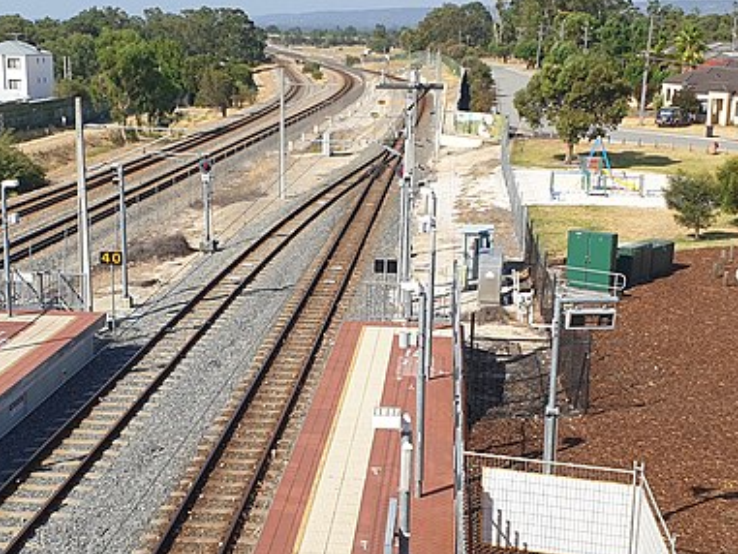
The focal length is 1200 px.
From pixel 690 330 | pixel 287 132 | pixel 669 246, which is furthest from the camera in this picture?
pixel 287 132

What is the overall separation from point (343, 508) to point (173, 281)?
1609 centimetres

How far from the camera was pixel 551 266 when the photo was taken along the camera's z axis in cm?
3147

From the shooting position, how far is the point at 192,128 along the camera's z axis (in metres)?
76.3

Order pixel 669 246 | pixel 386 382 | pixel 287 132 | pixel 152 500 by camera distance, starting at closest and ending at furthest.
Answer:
pixel 152 500, pixel 386 382, pixel 669 246, pixel 287 132

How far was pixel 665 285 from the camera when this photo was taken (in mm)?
30840

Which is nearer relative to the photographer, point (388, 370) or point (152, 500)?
point (152, 500)

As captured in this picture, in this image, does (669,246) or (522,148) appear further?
(522,148)

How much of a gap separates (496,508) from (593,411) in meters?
6.25

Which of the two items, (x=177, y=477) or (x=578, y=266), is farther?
(x=578, y=266)

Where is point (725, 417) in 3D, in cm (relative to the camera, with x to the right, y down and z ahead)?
(590, 234, 2011)

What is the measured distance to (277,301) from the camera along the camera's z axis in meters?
27.6

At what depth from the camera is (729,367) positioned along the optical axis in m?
23.1

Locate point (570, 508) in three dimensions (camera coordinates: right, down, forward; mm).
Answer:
(2431, 2801, 14491)

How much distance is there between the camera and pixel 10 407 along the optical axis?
60.8ft

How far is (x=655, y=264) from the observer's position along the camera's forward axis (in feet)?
105

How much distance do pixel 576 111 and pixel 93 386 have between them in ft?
127

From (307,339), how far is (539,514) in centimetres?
1009

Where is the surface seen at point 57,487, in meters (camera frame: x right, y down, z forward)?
(-4.24, 2.85, 15.99)

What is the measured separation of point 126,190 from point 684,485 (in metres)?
30.7

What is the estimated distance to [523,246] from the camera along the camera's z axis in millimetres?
32465

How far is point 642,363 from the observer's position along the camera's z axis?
23.5m

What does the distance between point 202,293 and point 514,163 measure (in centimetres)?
3194
